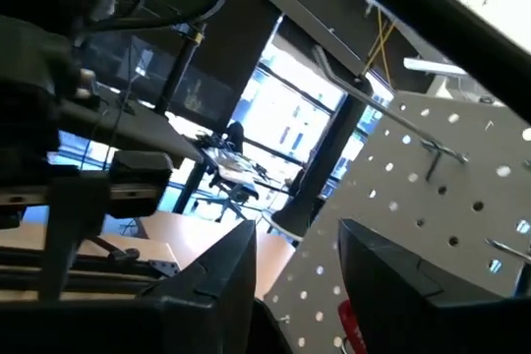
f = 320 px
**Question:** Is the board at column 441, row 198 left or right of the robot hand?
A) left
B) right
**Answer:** B)

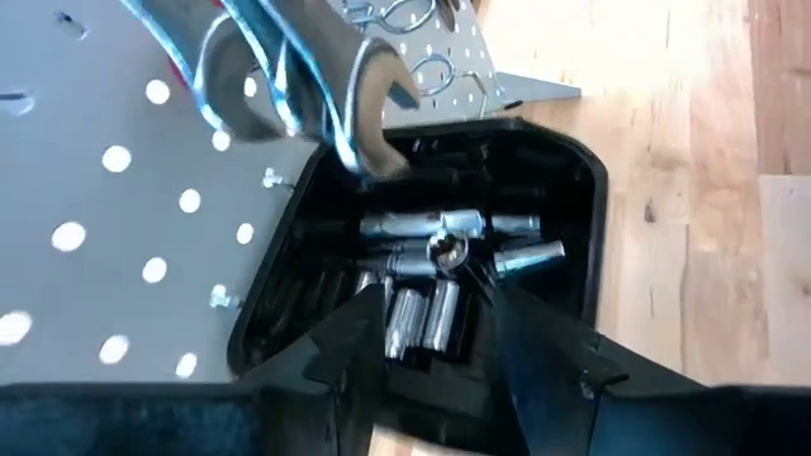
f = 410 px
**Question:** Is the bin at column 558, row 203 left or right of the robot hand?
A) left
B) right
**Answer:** B)

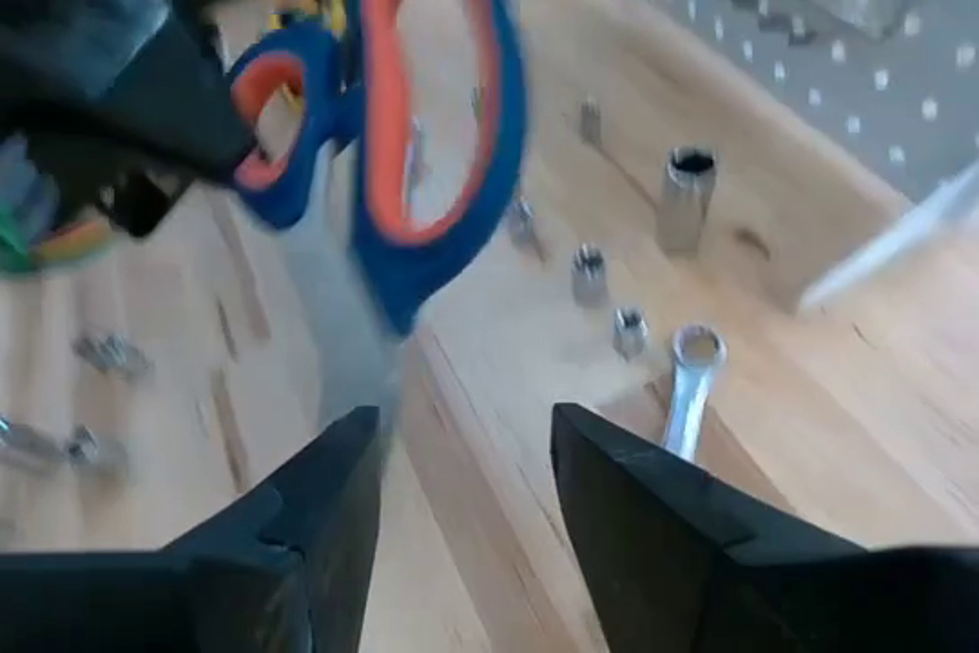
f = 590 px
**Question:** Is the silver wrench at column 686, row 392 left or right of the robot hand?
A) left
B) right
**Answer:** B)

